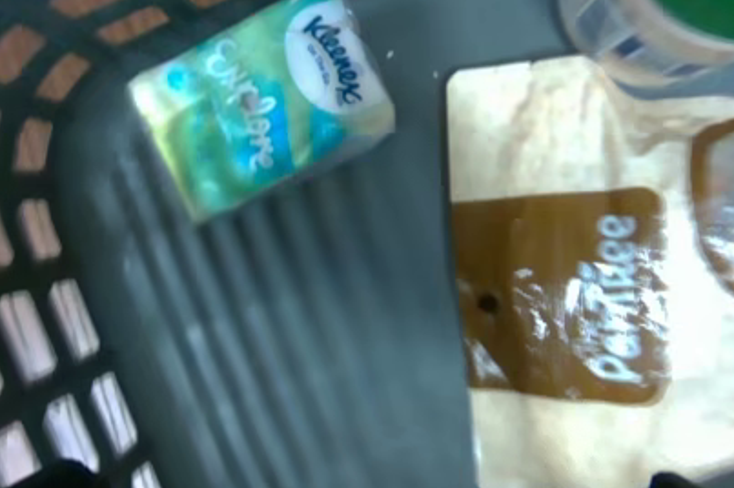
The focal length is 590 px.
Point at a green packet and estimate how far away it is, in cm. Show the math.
Position in the image: (265, 106)
Edges: (163, 155), (366, 53)
Size in pixels = √((366 − 163)² + (155 − 53)²) = 227 px
True size ≈ 7.2 cm
Distance from the camera = focal length × true size / size in pixels = 590 × 7.2 / 227 = 18.7 cm
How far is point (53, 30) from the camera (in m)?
0.168
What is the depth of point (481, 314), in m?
0.206
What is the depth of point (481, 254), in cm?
20.1
